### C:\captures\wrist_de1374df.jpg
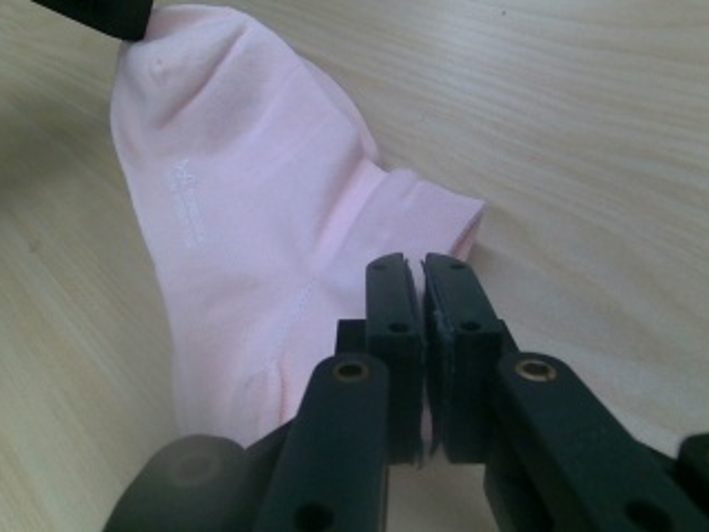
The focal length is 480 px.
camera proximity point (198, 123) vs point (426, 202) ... point (426, 202)
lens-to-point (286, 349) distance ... 124 millimetres
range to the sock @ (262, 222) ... 167 millimetres
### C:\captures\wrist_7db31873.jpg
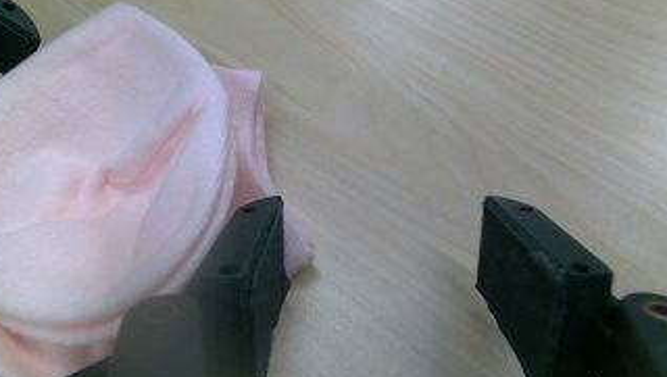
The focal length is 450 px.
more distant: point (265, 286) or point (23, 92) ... point (23, 92)
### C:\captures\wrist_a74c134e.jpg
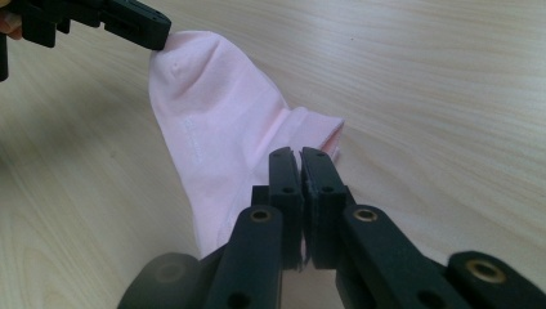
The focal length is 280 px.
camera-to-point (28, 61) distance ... 352 millimetres
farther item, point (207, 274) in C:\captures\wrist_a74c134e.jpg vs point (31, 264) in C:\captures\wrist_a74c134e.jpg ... point (31, 264) in C:\captures\wrist_a74c134e.jpg
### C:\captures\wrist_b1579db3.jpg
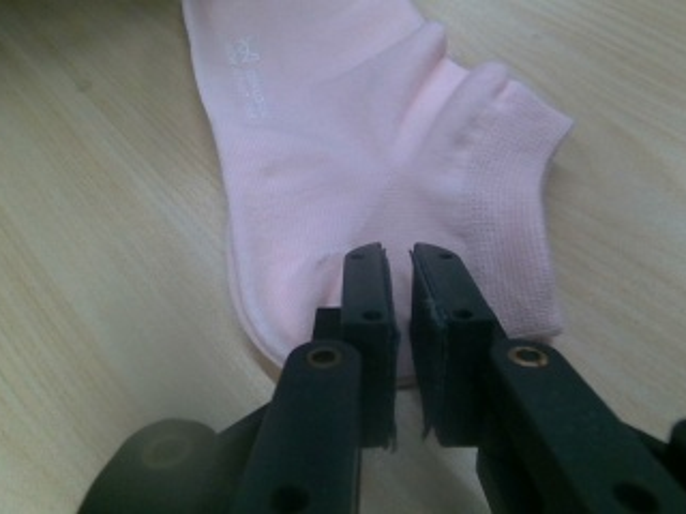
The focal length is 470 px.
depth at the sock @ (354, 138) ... 138 millimetres
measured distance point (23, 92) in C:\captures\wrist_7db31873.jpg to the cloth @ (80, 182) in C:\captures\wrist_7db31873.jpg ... 30 millimetres
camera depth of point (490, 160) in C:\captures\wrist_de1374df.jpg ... 163 millimetres
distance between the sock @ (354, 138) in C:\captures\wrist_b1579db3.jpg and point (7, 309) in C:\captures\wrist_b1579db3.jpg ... 105 millimetres
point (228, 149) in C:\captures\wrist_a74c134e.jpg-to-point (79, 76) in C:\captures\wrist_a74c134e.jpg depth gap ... 124 millimetres
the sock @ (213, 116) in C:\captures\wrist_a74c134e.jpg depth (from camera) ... 201 millimetres
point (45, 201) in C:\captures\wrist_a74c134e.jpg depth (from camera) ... 211 millimetres
